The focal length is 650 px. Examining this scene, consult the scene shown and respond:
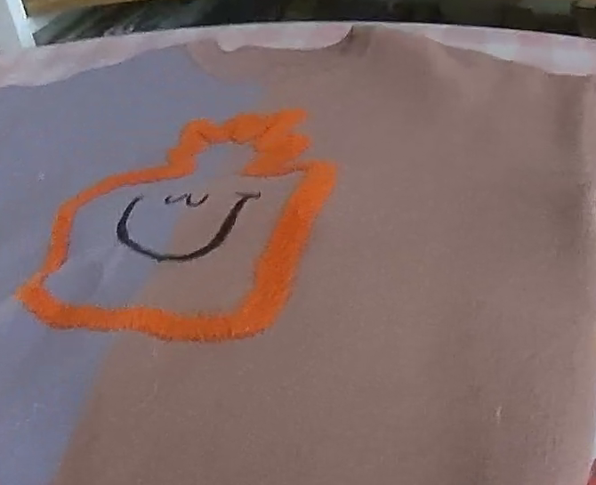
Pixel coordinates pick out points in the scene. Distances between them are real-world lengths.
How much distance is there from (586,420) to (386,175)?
0.530 ft

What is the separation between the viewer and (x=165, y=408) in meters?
0.23

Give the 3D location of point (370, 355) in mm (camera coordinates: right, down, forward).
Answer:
(26, 40, 234)

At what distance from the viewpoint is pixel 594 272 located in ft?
0.81

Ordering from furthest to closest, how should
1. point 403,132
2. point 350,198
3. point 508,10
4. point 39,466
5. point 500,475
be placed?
1. point 508,10
2. point 403,132
3. point 350,198
4. point 39,466
5. point 500,475

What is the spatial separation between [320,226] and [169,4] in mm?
500

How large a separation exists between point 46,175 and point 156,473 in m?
0.23

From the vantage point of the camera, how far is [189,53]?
0.48 meters

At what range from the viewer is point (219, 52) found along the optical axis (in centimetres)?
47.3

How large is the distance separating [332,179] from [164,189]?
0.09 meters

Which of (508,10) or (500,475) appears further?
(508,10)

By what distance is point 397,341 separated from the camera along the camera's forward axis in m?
0.24

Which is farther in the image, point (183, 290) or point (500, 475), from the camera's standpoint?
point (183, 290)

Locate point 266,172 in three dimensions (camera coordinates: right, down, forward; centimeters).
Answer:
(-1.6, -3.6, 33.7)

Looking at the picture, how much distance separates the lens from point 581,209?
276 mm

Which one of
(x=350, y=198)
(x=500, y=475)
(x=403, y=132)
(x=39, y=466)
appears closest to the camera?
(x=500, y=475)

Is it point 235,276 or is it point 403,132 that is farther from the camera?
point 403,132

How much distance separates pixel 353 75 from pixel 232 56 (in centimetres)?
10.0

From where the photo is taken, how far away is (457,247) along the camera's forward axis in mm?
272

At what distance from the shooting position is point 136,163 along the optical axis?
1.199 feet

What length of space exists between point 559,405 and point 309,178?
170mm

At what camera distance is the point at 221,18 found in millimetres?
693

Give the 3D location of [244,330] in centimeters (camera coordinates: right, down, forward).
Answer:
(-2.1, 3.3, 25.3)
